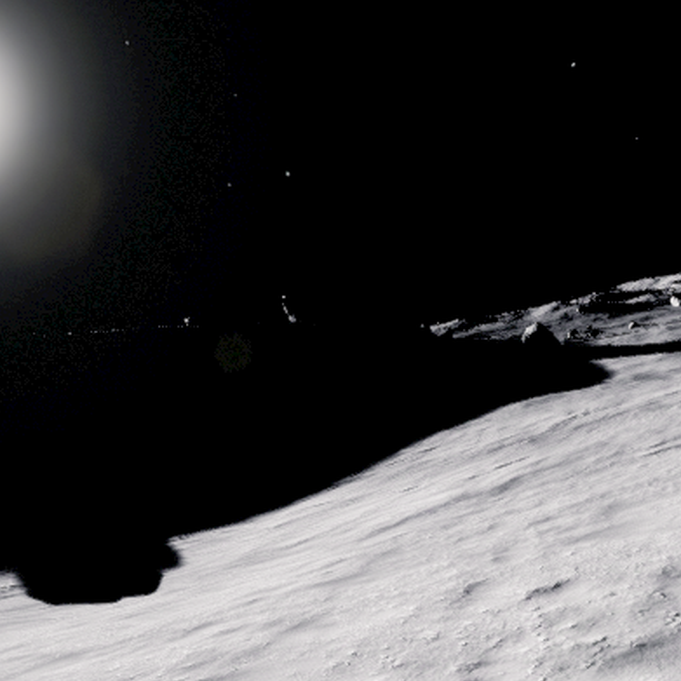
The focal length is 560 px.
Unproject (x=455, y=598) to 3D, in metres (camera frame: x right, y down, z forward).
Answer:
(1.37, 3.12, 6.35)

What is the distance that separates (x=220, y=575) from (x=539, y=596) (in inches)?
374

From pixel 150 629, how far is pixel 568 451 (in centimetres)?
1372

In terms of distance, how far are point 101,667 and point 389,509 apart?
11.2 meters

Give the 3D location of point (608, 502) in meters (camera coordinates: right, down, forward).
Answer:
(4.71, 2.94, 9.73)

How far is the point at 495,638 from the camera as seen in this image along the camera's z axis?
484 centimetres

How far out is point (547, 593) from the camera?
576cm

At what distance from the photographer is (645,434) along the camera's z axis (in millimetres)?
16340

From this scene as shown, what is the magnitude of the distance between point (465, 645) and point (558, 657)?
945 mm

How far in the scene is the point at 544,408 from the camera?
32187 millimetres

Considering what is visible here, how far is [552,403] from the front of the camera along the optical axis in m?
34.1

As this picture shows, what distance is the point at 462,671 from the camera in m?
4.28

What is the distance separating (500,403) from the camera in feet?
137

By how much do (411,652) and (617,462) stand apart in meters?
10.6

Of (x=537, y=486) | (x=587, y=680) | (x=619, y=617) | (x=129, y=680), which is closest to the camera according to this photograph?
(x=587, y=680)

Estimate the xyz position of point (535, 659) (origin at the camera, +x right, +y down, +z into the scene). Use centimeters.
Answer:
(155, 257, 419)

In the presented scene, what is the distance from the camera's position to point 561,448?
18700mm

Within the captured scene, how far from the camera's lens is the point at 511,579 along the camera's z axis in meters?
6.65

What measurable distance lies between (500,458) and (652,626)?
16643mm

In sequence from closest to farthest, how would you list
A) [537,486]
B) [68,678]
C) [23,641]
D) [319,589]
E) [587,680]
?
[587,680]
[68,678]
[319,589]
[23,641]
[537,486]

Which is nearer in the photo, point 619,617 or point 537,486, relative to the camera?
point 619,617

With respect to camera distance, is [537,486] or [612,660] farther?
[537,486]

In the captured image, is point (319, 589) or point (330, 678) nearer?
point (330, 678)
